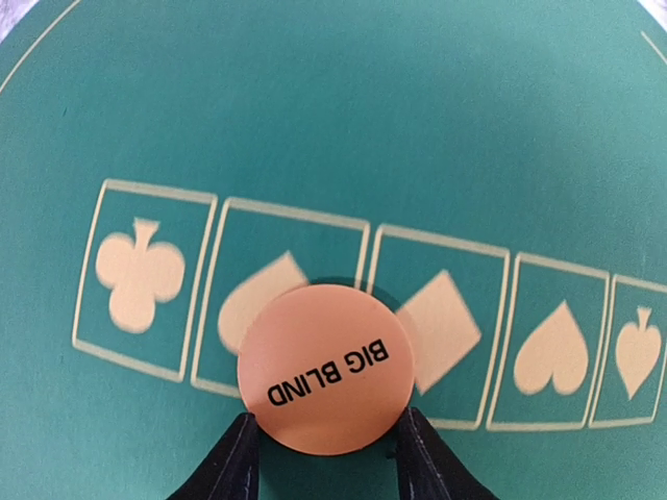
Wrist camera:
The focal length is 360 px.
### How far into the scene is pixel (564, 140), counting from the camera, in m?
Its depth is about 0.108 m.

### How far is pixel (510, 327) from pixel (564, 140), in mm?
Approximately 72 mm.

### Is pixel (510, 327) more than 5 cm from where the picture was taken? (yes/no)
Yes

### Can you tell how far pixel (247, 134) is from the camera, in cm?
It's 10.6 cm away.

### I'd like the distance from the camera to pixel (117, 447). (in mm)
It's roughly 92 mm from the lens.

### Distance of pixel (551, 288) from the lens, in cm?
Pixel (551, 288) sits about 10.1 cm away.

